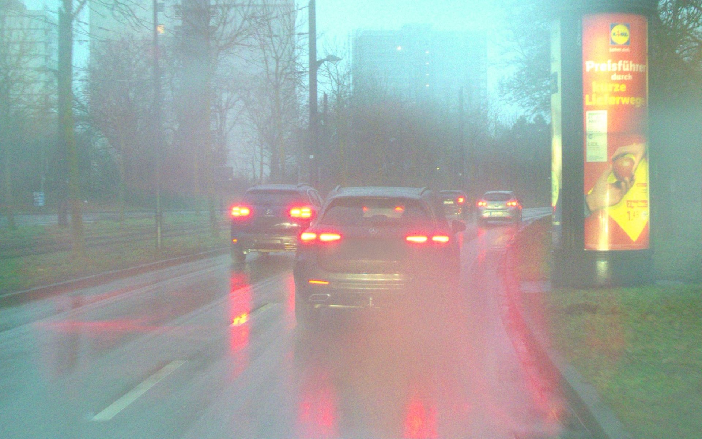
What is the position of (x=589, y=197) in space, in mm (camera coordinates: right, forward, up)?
(3508, 18216, 248)

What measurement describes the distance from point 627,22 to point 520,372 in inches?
276

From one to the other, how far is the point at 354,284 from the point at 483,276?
136 centimetres

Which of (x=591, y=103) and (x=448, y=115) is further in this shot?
(x=591, y=103)

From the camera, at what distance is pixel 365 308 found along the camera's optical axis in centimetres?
1318

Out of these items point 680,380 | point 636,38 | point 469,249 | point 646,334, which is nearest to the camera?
point 680,380

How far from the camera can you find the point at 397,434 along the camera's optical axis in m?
13.1

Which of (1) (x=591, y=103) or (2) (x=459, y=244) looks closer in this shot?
(2) (x=459, y=244)

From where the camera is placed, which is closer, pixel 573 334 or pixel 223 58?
pixel 573 334

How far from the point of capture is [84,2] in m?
22.6

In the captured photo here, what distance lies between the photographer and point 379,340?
1317 centimetres

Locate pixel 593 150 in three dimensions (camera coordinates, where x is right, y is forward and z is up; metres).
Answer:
(3.53, 18.05, 0.92)

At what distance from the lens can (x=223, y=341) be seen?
1310 cm

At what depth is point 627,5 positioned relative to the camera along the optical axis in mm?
17907

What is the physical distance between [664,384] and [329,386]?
187 inches

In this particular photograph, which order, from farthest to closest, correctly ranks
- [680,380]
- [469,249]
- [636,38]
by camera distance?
[636,38] > [469,249] > [680,380]

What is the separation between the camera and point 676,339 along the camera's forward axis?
1159 cm

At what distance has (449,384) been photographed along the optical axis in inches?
514

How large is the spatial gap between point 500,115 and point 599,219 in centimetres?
553

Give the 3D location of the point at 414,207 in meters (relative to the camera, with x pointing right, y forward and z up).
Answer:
(0.69, 13.16, 0.08)

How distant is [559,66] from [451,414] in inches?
273

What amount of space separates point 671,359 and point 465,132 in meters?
3.59

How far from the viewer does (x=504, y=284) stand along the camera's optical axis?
13.0 m
